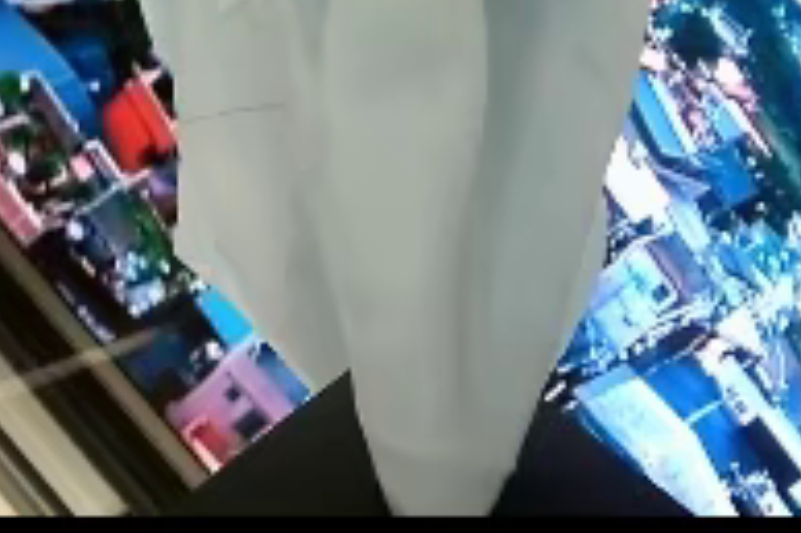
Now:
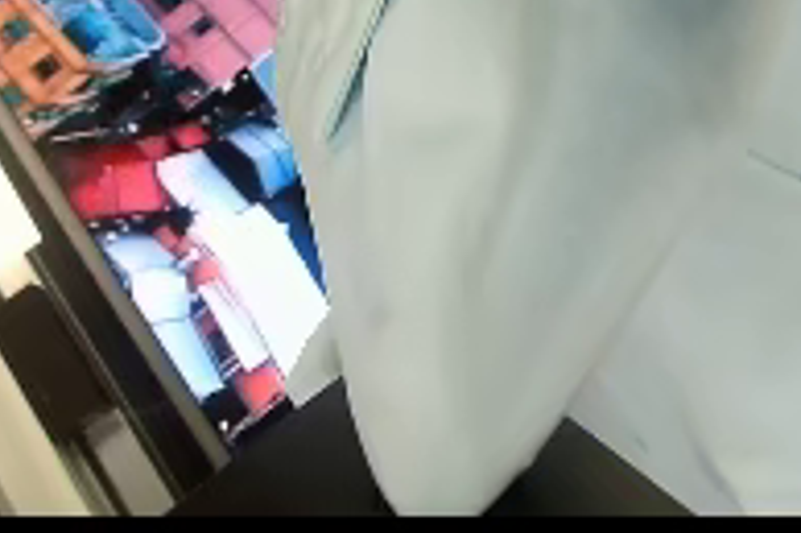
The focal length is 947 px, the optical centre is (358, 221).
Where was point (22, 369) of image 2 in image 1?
out of view
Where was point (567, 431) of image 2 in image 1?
on the gripper
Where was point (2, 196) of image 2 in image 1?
out of view
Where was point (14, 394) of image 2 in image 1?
out of view
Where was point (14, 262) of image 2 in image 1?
out of view
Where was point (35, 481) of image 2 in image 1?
out of view
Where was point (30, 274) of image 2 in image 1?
out of view
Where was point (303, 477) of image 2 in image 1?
on the gripper
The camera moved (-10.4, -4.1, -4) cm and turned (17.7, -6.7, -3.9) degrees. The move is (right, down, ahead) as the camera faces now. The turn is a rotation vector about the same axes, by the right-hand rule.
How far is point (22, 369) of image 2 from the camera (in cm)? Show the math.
Same point in image 1: out of view, so can't triangulate
Estimated depth ≈ 61.5 cm
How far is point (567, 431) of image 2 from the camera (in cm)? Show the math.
Same point in image 1: it moves with the camera, so can't triangulate
Estimated depth ≈ 12.3 cm
